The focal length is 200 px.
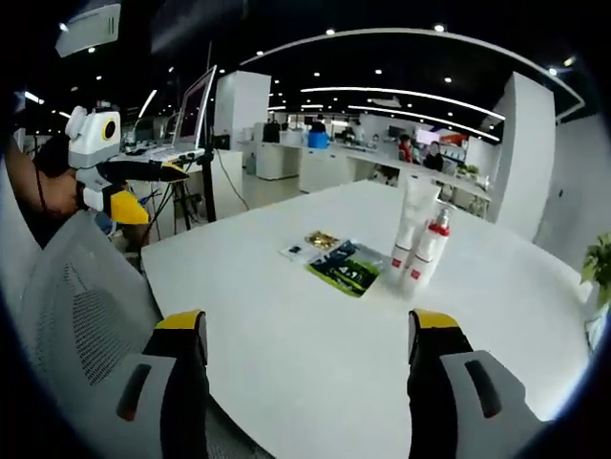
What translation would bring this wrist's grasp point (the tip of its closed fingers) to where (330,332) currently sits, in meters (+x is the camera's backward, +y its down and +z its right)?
(-0.119, 0.090, 0.021)

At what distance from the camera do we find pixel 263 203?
108.89 inches

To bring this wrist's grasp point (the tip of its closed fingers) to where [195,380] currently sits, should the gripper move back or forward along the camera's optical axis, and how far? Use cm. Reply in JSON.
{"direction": "back", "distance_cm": 7.3}

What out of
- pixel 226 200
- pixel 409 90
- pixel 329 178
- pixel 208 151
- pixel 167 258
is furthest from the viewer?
pixel 409 90

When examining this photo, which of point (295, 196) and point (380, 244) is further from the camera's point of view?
point (295, 196)

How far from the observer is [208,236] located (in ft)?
1.436

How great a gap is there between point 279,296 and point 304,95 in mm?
6414

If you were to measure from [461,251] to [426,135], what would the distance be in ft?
15.793

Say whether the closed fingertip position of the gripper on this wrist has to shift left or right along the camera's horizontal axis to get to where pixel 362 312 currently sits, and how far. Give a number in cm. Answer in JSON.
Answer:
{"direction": "right", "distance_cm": 7.3}

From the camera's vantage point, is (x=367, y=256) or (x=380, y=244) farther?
(x=380, y=244)

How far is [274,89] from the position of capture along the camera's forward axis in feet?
16.416

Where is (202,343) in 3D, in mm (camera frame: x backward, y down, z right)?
(-81, 61, -54)

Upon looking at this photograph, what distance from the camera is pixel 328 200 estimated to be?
2.418 ft

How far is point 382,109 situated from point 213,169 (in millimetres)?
5123

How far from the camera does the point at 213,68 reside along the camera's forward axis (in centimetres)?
37.2

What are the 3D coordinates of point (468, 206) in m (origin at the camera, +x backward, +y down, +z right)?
(-3.562, -0.451, 3.723)

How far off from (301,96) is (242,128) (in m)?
2.391

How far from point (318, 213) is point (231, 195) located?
1.712 metres

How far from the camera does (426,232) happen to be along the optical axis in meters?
0.279

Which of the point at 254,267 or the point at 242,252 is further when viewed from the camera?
the point at 242,252

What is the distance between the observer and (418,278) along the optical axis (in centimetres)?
28.0

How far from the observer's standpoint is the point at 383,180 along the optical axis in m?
3.746

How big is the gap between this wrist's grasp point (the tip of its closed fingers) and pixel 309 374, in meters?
0.130

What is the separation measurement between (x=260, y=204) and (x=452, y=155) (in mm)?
4943

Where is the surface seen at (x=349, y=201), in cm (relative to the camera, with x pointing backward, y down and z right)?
(-74.9, -9.2, 16.2)

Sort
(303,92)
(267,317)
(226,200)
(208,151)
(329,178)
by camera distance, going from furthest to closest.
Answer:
(303,92)
(329,178)
(226,200)
(208,151)
(267,317)

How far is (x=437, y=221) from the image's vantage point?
0.899 feet
